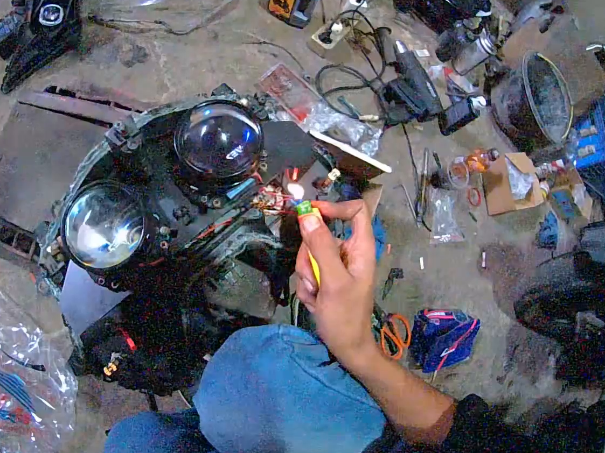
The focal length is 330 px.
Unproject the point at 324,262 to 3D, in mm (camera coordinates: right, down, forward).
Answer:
(19, 29, 269)

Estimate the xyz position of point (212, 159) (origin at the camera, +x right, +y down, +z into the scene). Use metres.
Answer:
(-0.071, -0.054, 0.252)

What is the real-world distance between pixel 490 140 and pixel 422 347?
0.619m

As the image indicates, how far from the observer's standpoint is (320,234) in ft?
0.913

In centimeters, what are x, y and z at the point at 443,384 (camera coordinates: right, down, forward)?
(39.5, 41.9, 75.8)

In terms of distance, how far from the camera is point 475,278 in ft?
2.695

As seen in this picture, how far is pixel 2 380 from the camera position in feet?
1.371

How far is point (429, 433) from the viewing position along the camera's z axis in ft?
1.035

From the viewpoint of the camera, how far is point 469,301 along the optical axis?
2.656 ft

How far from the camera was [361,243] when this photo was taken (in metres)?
0.290

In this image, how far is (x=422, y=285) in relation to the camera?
2.532 feet

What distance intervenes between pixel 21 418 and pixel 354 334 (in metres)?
0.727

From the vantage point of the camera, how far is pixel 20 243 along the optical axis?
0.983ft

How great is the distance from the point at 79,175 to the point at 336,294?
23.0 cm

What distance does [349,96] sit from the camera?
75.5 cm
